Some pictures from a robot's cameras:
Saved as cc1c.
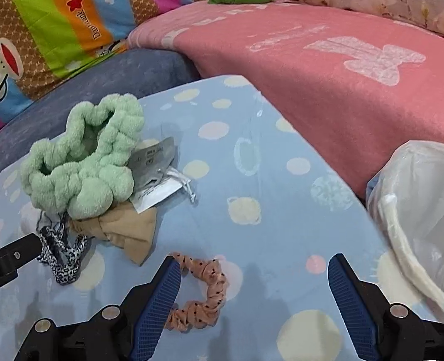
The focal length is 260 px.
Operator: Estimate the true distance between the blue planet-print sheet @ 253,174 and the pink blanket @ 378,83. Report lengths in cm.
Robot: approximately 26.6 cm
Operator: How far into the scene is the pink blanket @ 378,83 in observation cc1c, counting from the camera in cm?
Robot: approximately 34.3 cm
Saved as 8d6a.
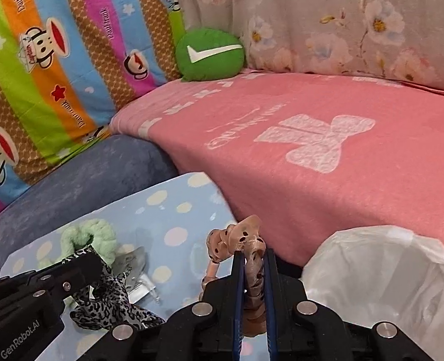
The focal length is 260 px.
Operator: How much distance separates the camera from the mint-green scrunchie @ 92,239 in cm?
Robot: approximately 36.5 cm
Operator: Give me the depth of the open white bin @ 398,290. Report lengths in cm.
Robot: approximately 34.4 cm
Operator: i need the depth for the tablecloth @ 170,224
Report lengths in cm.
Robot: approximately 48.8 cm
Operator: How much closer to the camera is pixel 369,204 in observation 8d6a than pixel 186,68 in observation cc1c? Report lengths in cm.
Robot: 40.0 cm
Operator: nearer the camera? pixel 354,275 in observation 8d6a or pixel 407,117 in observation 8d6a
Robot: pixel 354,275 in observation 8d6a
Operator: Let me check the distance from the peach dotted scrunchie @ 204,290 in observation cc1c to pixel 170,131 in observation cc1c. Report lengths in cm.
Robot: approximately 26.0 cm
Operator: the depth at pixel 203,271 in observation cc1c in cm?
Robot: approximately 21.9 cm
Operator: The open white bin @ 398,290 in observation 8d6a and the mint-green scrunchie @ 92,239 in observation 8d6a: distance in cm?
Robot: approximately 52.8 cm
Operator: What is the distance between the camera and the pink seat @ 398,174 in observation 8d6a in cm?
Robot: approximately 38.5 cm
